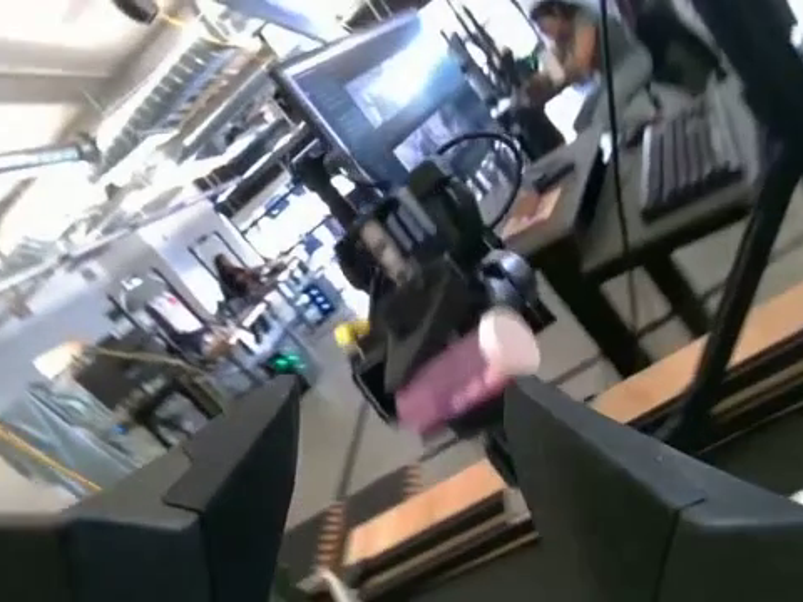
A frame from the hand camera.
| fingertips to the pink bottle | 6 inches |
